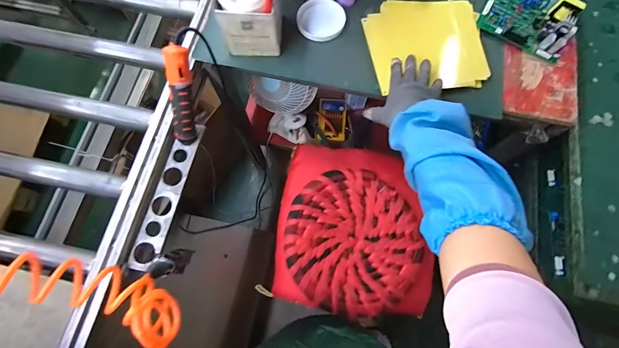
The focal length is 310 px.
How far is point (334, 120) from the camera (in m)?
0.994
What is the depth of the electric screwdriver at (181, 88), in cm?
58.8
